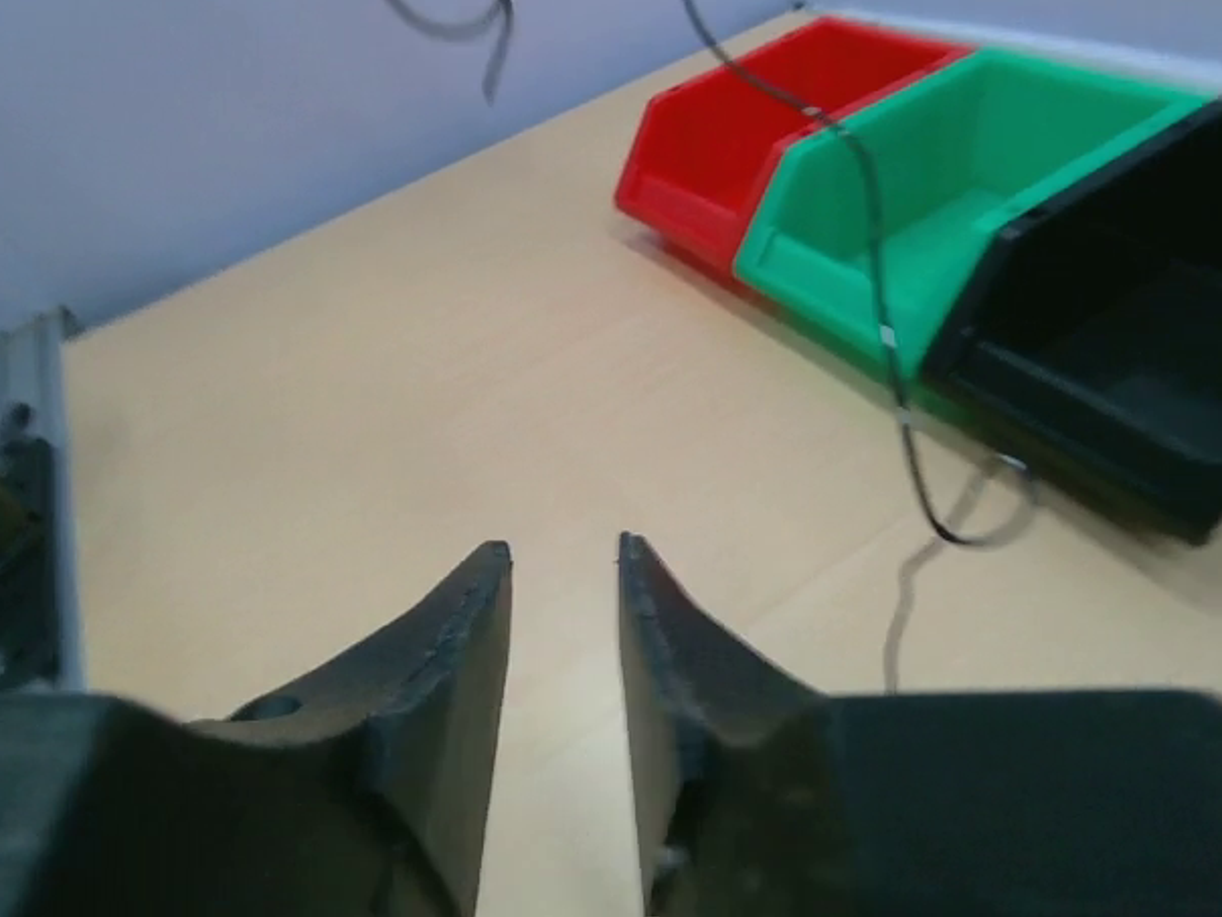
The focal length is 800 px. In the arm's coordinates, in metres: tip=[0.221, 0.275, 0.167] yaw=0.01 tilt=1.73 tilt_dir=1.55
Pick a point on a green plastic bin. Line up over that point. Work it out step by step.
Green plastic bin: at (1002, 128)
Going straight down, the gripper lands at: (675, 874)
Gap right in the image: about 0.217 m
Gap up in the image: about 0.338 m
Image right, in the arm's axes = (cos(yaw), sin(yaw)) = (cos(0.01), sin(0.01)) = (1.000, 0.010)
Image up, in the arm's axes = (-sin(yaw), cos(yaw)) = (-0.010, 1.000)
Move = gap right * image right + gap up * image up = 0.217 * (1.000, 0.010) + 0.338 * (-0.010, 1.000) = (0.214, 0.340) m
Goal = tip + move = (0.221, 0.275) + (0.214, 0.340) = (0.435, 0.615) m
Length of the move = sqrt(0.214^2 + 0.340^2) = 0.402 m
Lined up before moving (within 0.02 m)? 0.402 >= 0.02, so no
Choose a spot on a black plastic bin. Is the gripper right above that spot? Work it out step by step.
Black plastic bin: at (1083, 345)
Going straight down, the gripper lands at: (675, 874)
Gap right in the image: about 0.207 m
Gap up in the image: about 0.203 m
Image right, in the arm's axes = (cos(yaw), sin(yaw)) = (cos(0.01), sin(0.01)) = (1.000, 0.010)
Image up, in the arm's axes = (-sin(yaw), cos(yaw)) = (-0.010, 1.000)
Move = gap right * image right + gap up * image up = 0.207 * (1.000, 0.010) + 0.203 * (-0.010, 1.000) = (0.205, 0.205) m
Goal = tip + move = (0.221, 0.275) + (0.205, 0.205) = (0.426, 0.480) m
Length of the move = sqrt(0.205^2 + 0.205^2) = 0.290 m
Lined up (within 0.02 m)? 0.290 >= 0.02, so no
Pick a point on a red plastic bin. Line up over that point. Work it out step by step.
Red plastic bin: at (711, 144)
Going straight down, the gripper lands at: (675, 874)
Gap right in the image: about 0.066 m
Gap up in the image: about 0.401 m
Image right, in the arm's axes = (cos(yaw), sin(yaw)) = (cos(0.01), sin(0.01)) = (1.000, 0.010)
Image up, in the arm's axes = (-sin(yaw), cos(yaw)) = (-0.010, 1.000)
Move = gap right * image right + gap up * image up = 0.066 * (1.000, 0.010) + 0.401 * (-0.010, 1.000) = (0.062, 0.402) m
Goal = tip + move = (0.221, 0.275) + (0.062, 0.402) = (0.283, 0.677) m
Length of the move = sqrt(0.062^2 + 0.402^2) = 0.407 m
Lined up before moving (within 0.02 m)? 0.407 >= 0.02, so no
